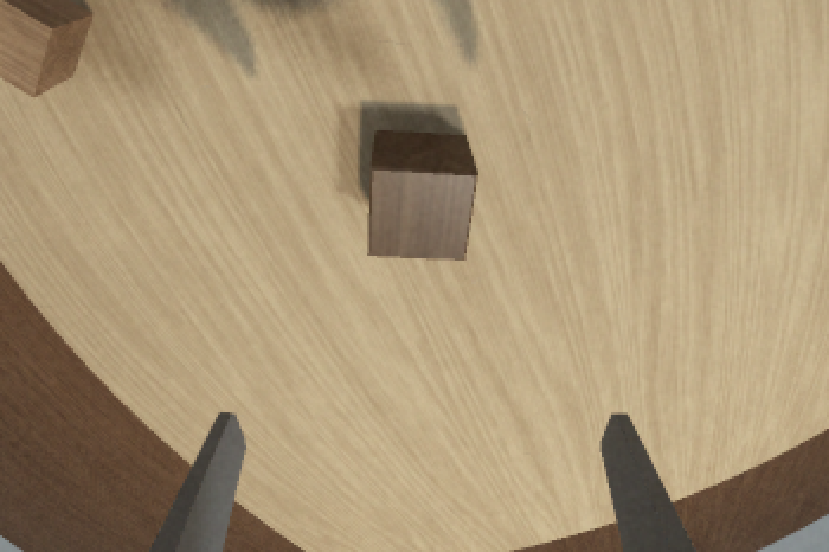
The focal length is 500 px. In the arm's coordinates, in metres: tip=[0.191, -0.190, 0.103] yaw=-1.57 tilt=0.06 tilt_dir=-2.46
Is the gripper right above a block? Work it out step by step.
Block: pixel (420, 195)
Spot straight below the gripper: (412, 207)
Offset right in the picture: about 0.004 m
Offset up in the picture: about 0.005 m
Picture right, in the arm's axes = (cos(yaw), sin(yaw)) = (cos(-1.57), sin(-1.57)) = (0.001, -1.000)
Picture up, in the arm's axes = (-sin(yaw), cos(yaw)) = (1.000, 0.001)
Move = offset right * picture right + offset up * picture up = 0.004 * (0.001, -1.000) + 0.005 * (1.000, 0.001) = (0.005, -0.004) m
Target = tip + move = (0.191, -0.190) + (0.005, -0.004) = (0.196, -0.194) m
Distance to move = sqrt(0.005^2 + (-0.004)^2) = 0.006 m
Lined up (within 0.02 m)? 0.006 < 0.02, so yes
